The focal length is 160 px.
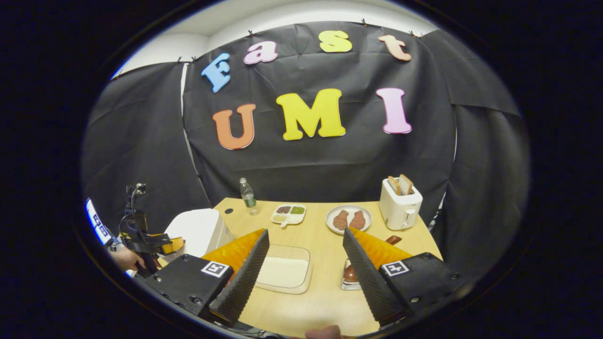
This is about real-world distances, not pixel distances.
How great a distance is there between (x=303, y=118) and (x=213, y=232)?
752mm

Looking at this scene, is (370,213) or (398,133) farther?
(398,133)

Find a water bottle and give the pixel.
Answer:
(247, 193)

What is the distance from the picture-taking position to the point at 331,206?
2.484 ft

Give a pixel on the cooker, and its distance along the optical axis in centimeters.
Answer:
[198, 230], 37.3 centimeters

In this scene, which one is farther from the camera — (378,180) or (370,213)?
(378,180)

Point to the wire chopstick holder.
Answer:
(351, 276)

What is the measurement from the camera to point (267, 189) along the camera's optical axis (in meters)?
0.977

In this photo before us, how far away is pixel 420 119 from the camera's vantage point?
0.632 meters

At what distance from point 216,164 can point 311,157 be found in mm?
653

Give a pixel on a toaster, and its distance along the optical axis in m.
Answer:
(399, 205), 0.451 m

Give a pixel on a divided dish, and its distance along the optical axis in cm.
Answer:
(289, 213), 73.0 cm

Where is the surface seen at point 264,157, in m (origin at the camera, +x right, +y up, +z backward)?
(-0.237, 0.110, -0.909)

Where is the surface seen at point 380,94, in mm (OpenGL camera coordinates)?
(435, 493, -652)

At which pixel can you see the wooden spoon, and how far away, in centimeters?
(393, 240), 28.3 centimeters

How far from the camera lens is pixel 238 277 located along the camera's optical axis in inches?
2.45

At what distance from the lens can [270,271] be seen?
391 mm

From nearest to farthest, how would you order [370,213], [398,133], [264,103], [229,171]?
1. [370,213]
2. [398,133]
3. [264,103]
4. [229,171]

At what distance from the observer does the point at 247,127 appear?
861 millimetres

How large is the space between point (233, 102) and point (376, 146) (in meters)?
0.924

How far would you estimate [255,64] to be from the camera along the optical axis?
2.293ft

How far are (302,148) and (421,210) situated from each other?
983 millimetres

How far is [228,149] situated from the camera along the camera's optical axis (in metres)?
0.917
